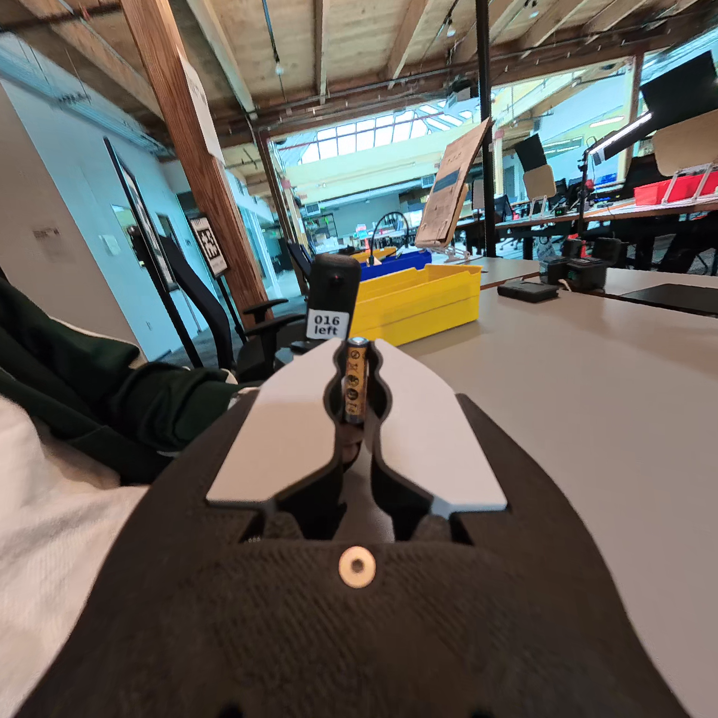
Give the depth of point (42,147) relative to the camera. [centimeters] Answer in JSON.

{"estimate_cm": 301.2}

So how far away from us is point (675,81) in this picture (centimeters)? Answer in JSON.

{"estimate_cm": 130.0}

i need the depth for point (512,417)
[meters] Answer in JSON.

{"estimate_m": 0.312}

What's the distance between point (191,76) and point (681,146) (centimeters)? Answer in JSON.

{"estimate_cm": 242.3}

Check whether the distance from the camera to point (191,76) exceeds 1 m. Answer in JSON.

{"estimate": true}

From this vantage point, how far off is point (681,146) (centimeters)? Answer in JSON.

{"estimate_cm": 143.4}

